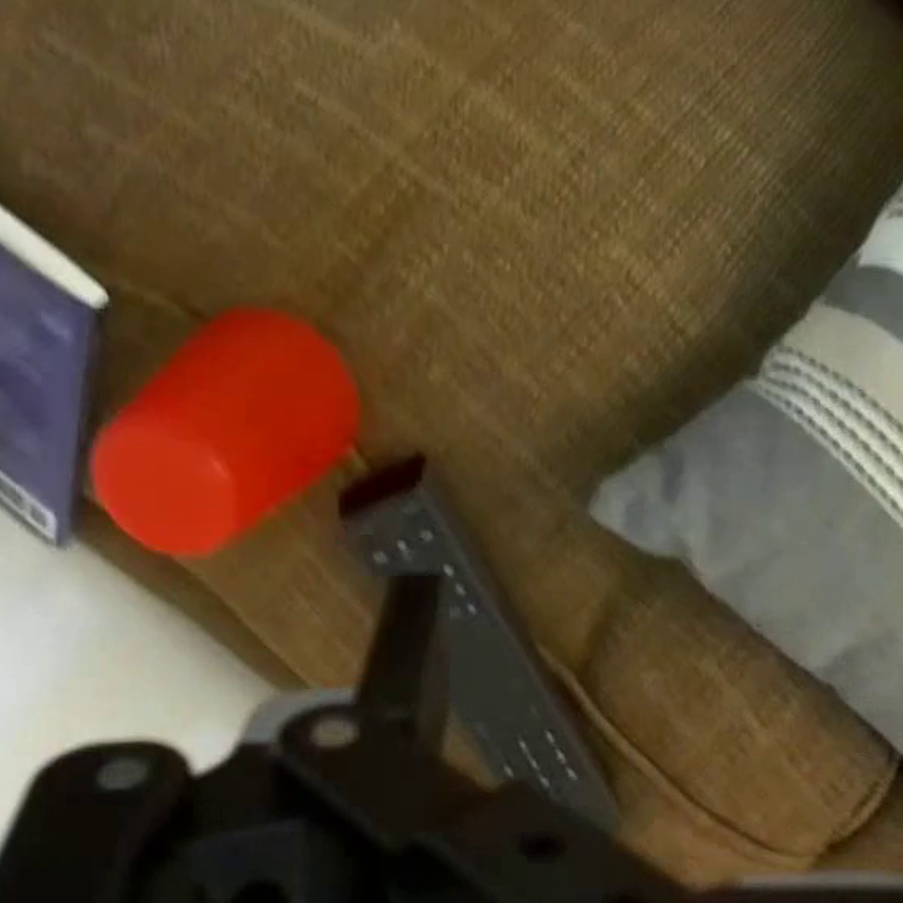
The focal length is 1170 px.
Question: What would the red cylinder measure tip to tip in mm? Spell it out.
Answer: One hundred five millimetres

Question: The red cylinder: how wide in mm? Spell it out.
Answer: Sixty-six millimetres

Question: Please report the distance between the lens and the red cylinder. Answer in mm. Spell it out.
Answer: Four hundred twenty-four millimetres

